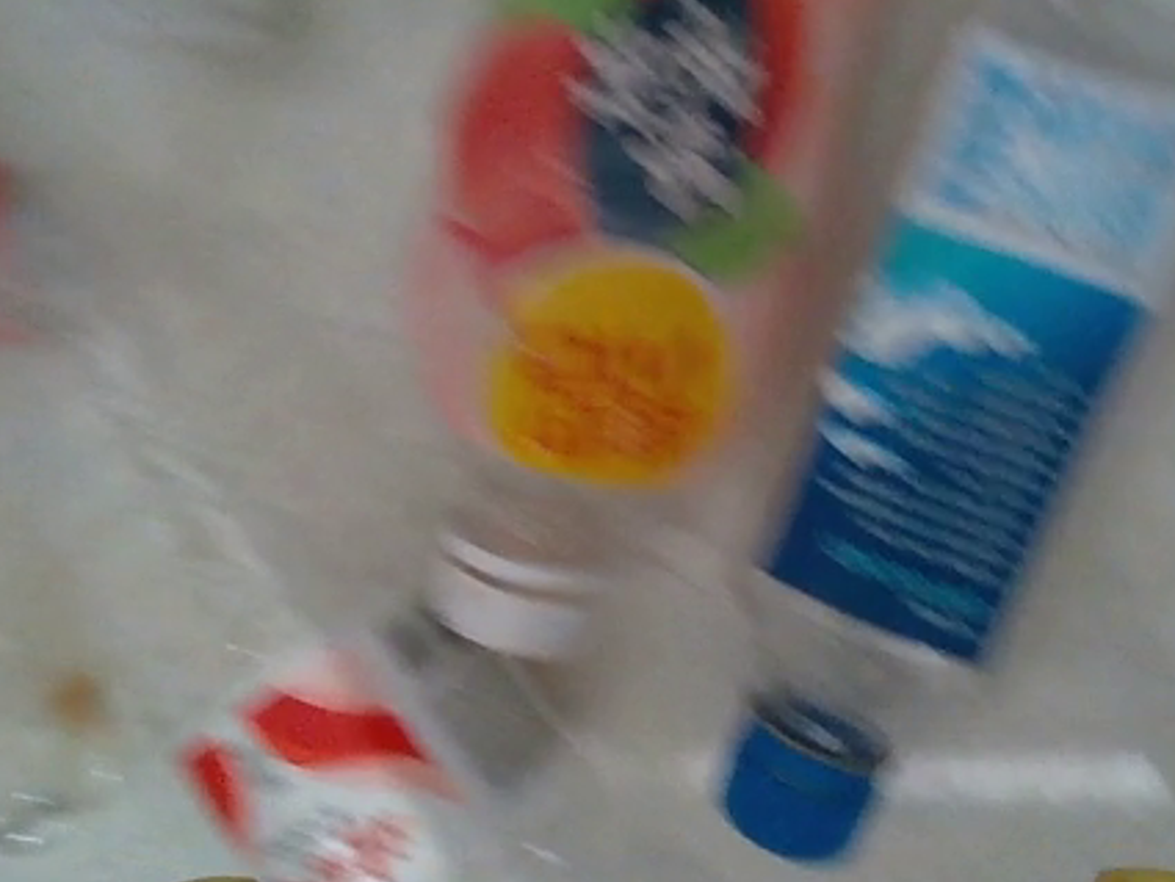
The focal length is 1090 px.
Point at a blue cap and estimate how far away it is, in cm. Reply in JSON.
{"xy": [805, 775], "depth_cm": 20.3}
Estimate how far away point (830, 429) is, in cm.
17.8
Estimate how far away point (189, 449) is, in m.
0.271
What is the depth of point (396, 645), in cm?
21.0
